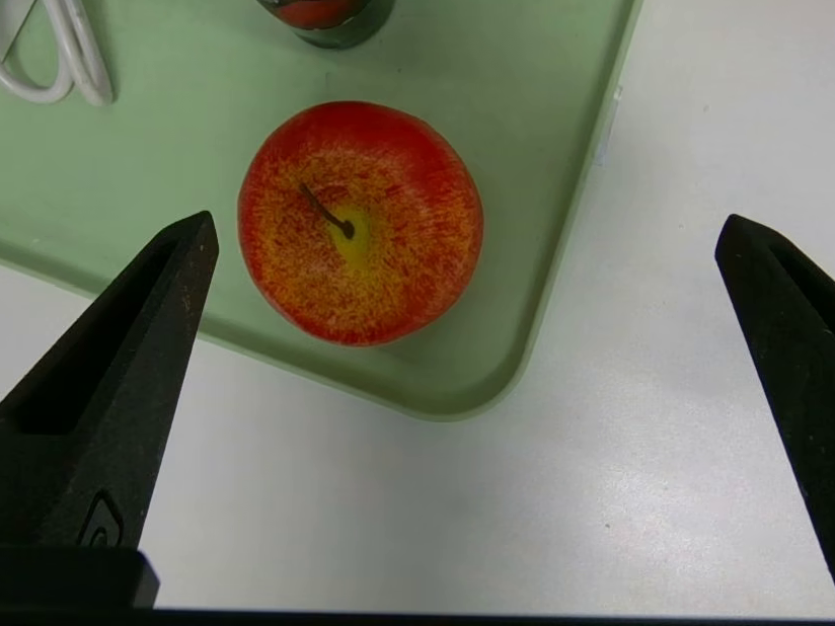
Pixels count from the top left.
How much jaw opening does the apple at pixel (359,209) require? 7.4 cm.
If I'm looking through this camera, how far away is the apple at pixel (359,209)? 19.4 cm.
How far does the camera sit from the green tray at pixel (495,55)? 25.0 cm.
